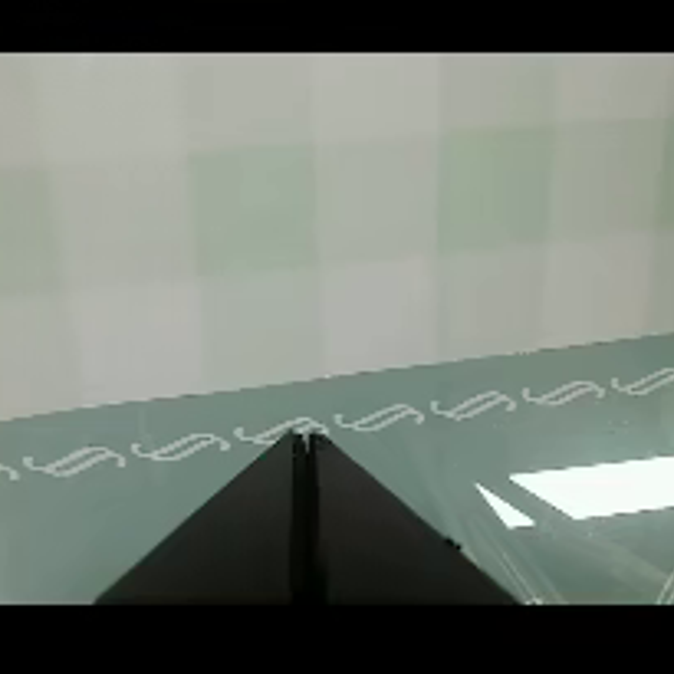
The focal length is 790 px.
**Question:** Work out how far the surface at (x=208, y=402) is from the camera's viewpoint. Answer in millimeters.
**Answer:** 261

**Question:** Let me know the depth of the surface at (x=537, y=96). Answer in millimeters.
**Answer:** 249

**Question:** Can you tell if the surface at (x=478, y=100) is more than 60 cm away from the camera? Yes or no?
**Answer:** No.

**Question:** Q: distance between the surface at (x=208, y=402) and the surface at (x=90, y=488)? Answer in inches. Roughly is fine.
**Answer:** 2

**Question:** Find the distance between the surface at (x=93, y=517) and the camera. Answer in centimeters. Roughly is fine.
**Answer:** 27

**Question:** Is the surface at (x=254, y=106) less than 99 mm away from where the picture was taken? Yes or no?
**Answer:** No.

